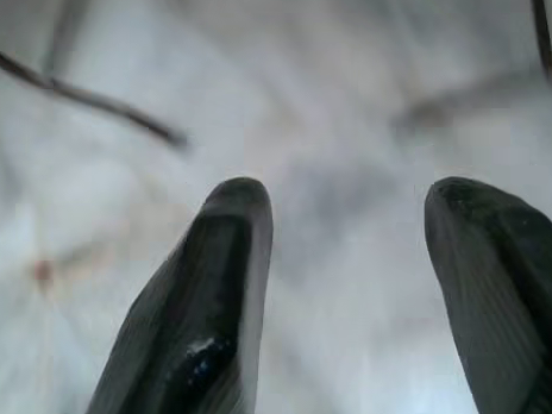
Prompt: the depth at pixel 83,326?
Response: The camera is 0.754 meters from pixel 83,326.

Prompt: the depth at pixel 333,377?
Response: The camera is 0.673 meters from pixel 333,377.

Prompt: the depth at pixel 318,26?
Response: The camera is 0.932 meters from pixel 318,26.

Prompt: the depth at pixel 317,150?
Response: The camera is 0.833 meters from pixel 317,150.

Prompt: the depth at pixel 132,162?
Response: The camera is 0.852 meters from pixel 132,162.

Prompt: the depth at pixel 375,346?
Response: The camera is 0.686 meters from pixel 375,346.

